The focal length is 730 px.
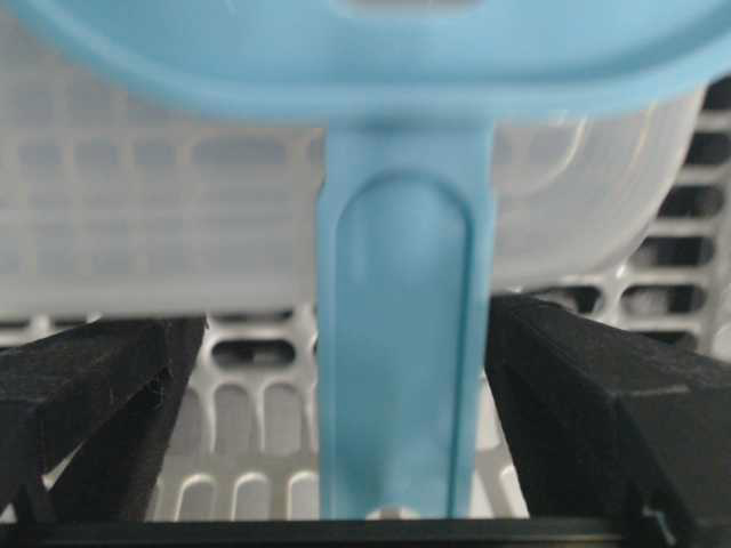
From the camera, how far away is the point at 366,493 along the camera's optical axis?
0.12 meters

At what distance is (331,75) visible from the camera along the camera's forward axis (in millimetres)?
97

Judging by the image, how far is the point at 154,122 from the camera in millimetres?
175

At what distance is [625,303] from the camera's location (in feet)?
0.68

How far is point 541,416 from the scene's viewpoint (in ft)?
0.42

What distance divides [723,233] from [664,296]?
23mm

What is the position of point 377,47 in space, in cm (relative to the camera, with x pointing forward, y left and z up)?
(9.6, -0.3, 2.9)

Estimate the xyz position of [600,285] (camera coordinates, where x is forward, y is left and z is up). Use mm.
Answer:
(201, -69, -5)

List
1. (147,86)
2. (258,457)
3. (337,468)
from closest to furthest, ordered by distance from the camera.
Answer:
(147,86), (337,468), (258,457)

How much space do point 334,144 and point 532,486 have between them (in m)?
0.07

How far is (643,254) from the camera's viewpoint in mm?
200

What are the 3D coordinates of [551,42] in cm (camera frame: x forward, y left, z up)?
(9.5, -2.6, 3.0)

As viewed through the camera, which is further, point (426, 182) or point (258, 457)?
point (258, 457)

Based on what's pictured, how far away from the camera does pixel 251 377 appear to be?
208mm

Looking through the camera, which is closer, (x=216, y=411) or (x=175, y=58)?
(x=175, y=58)

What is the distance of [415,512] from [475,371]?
26mm

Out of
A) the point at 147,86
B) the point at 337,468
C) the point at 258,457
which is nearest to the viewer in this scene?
the point at 147,86

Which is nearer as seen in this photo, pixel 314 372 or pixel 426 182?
pixel 426 182

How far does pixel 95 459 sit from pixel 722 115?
0.545ft

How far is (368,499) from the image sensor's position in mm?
125

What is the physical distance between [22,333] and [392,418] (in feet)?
0.42

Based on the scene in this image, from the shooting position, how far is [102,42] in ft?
0.31

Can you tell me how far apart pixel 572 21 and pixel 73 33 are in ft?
0.21
